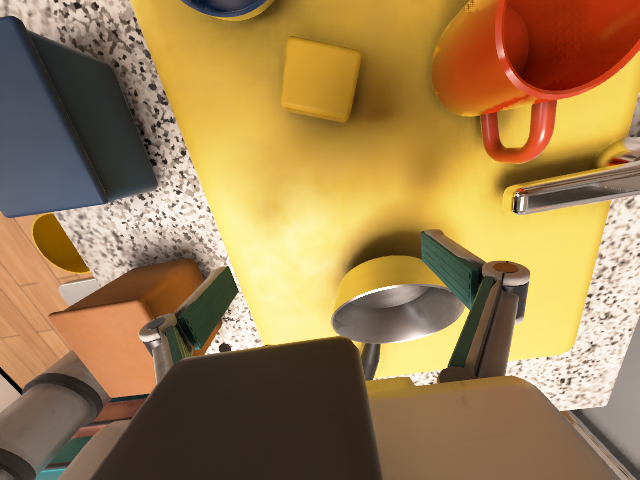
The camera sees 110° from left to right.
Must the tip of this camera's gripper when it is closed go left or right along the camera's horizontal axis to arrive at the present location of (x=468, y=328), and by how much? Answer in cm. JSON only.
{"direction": "right", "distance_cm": 4.8}

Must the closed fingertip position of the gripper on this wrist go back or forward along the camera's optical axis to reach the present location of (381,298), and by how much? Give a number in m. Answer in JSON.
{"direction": "forward", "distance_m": 0.079}

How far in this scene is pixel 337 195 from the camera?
22.2 cm

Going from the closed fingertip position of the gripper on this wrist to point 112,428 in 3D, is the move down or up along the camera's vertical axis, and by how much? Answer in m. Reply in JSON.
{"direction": "down", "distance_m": 0.025}

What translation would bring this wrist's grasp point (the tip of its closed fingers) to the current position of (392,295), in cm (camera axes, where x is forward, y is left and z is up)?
(7.5, -7.6, -4.3)

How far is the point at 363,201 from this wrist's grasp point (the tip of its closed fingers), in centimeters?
8.6

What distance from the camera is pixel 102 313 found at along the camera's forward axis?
0.199 m

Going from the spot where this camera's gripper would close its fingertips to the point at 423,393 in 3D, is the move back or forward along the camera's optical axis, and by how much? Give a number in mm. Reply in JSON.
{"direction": "back", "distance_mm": 127}

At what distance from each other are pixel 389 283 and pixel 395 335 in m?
0.114

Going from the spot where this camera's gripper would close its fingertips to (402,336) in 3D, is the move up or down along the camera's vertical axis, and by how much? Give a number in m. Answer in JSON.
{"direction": "down", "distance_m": 0.089}

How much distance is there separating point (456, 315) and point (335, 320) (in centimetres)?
11.2

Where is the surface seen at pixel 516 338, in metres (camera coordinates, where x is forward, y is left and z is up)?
(0.282, -0.245, -0.123)

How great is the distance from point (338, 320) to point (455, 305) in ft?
0.359

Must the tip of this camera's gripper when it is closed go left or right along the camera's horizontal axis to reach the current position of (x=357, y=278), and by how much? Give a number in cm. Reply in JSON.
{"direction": "right", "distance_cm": 2.9}

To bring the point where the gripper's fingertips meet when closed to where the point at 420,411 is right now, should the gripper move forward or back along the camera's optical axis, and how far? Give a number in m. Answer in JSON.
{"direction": "back", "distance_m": 0.130}

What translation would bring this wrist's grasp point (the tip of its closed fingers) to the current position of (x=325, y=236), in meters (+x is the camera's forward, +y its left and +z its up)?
(0.066, -0.003, 0.021)

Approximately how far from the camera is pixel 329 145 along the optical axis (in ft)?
0.674

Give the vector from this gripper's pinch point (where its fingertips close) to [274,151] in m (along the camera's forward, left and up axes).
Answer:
(0.036, 0.045, 0.099)

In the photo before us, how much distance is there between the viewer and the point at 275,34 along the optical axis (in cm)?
17.7

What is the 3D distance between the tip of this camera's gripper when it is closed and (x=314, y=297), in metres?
0.107
